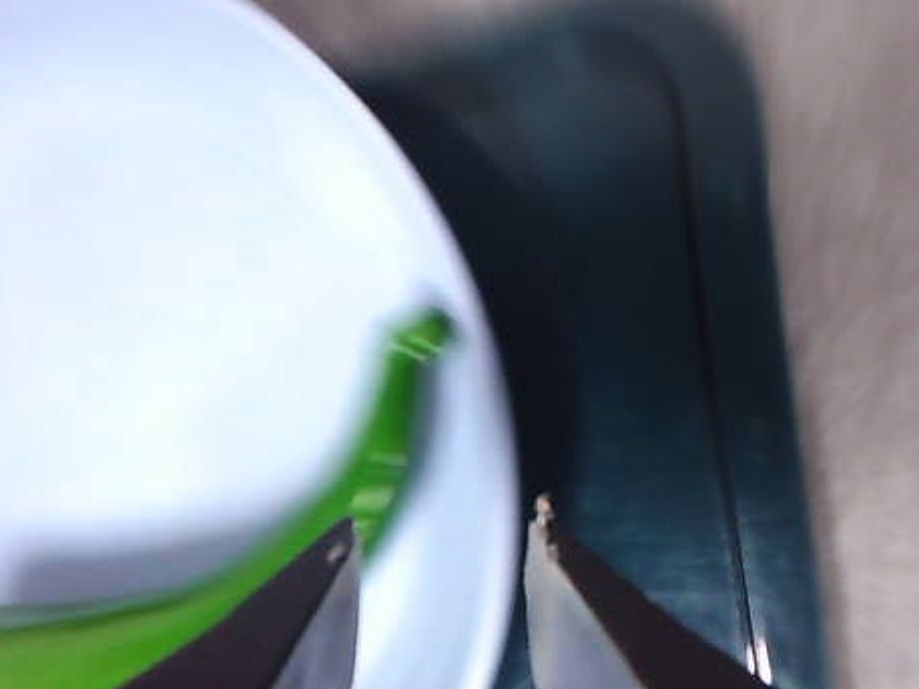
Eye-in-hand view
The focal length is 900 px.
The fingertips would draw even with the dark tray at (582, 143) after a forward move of 0.069 metres.
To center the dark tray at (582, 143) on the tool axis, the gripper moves 0.025 metres to the right and 0.050 metres up.
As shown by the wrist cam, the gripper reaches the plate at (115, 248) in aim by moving up.
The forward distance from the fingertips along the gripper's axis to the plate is 0.103 metres.
